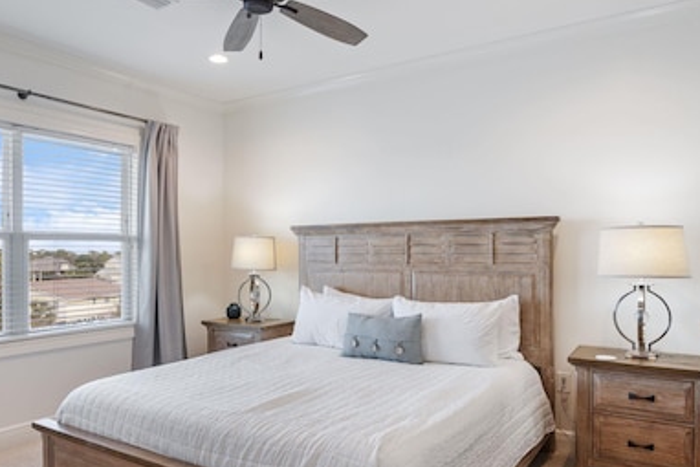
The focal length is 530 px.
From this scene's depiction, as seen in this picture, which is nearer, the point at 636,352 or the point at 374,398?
the point at 374,398

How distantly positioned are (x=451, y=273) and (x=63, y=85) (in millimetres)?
3260

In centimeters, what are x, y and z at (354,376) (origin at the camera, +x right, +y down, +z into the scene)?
(2, 79, 297)

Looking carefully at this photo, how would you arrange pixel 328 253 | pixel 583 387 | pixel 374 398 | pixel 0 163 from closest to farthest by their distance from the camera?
pixel 374 398, pixel 583 387, pixel 0 163, pixel 328 253

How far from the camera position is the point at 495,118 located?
3945 millimetres

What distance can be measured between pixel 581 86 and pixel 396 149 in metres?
1.42

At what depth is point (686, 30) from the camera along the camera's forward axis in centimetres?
332

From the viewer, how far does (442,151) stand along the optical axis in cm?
416

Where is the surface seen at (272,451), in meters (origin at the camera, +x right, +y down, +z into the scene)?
(-0.30, 0.84, 2.05)

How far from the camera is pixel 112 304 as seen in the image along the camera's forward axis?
14.5 ft

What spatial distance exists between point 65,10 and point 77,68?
933 mm

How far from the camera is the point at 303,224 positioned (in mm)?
4901

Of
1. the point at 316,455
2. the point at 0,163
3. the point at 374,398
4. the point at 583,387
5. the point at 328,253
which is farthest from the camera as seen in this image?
the point at 328,253

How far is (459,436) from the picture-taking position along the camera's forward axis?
2217 mm

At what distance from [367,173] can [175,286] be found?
6.37 ft

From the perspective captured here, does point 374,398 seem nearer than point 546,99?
Yes

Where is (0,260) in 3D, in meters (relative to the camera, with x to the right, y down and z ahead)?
(-2.46, 0.19, 3.67)

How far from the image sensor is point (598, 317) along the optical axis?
139 inches

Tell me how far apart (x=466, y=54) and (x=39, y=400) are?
158 inches

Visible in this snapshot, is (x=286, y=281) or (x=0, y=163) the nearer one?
(x=0, y=163)

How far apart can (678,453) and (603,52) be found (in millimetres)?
2451

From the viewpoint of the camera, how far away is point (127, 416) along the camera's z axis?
2.49 metres

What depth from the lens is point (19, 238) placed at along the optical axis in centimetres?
375
